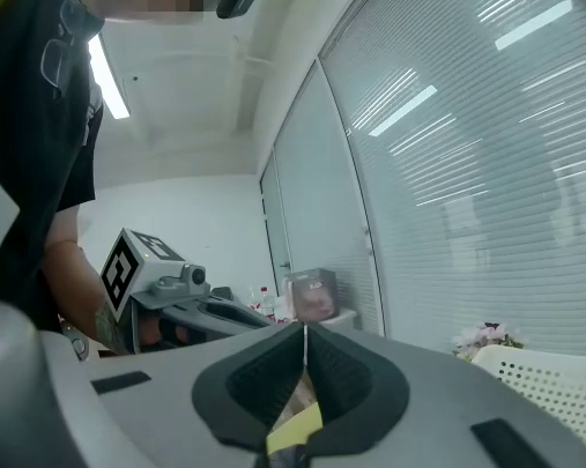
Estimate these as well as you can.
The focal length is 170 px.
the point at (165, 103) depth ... 1.91 m
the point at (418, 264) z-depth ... 0.54 m
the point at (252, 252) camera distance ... 2.57 m
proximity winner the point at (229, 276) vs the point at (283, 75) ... the point at (283, 75)
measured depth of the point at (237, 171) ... 2.74 m
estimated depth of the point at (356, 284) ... 0.85 m
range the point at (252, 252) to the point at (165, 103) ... 2.61 m
